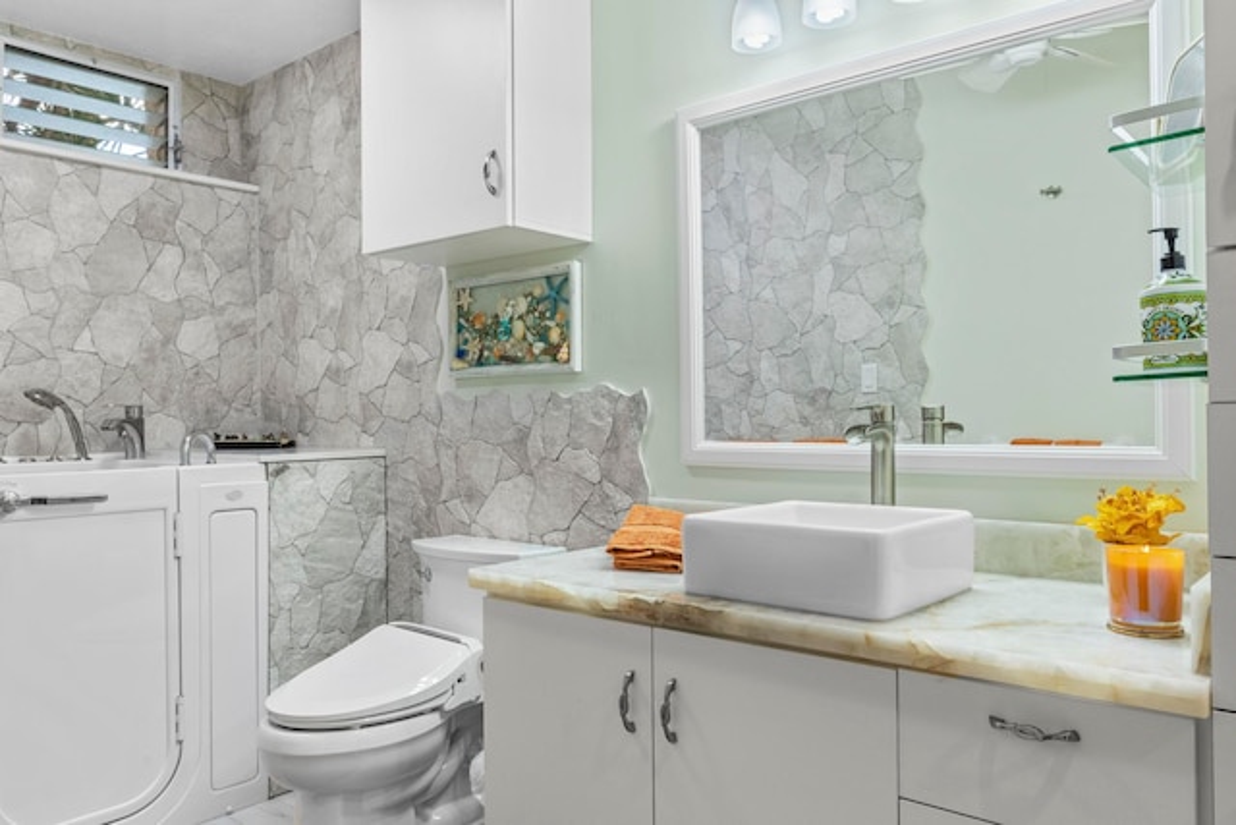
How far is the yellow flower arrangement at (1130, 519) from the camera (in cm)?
128.9
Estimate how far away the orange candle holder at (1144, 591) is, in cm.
122.9
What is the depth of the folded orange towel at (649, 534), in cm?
182.6
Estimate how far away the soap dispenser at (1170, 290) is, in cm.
127.3
